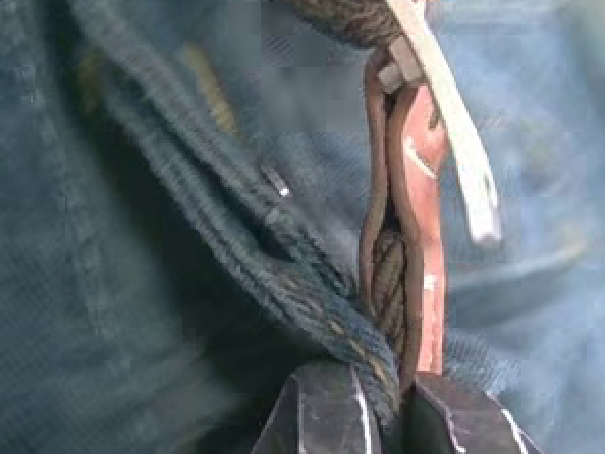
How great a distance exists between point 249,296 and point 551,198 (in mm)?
149

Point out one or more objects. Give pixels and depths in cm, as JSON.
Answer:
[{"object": "buckle", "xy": [422, 74], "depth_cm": 10.7}]

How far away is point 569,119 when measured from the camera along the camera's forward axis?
0.836 ft

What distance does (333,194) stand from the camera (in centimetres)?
13.6

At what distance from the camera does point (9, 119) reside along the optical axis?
0.104m

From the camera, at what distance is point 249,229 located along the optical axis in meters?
0.106

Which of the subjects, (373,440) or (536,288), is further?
(536,288)

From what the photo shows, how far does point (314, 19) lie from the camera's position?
0.375ft

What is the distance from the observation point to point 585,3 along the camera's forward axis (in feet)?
0.968

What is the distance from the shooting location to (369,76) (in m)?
0.111

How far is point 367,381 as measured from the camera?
0.306ft

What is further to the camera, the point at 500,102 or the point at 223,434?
the point at 500,102

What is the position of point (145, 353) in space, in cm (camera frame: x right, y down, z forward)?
(-2.0, 1.7, 10.4)

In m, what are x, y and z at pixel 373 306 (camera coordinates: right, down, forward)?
(0.009, 0.010, 0.102)

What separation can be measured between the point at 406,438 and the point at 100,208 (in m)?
0.047

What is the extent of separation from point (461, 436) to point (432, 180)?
4.3cm

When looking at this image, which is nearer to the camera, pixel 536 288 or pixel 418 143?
pixel 418 143

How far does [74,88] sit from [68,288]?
25 mm
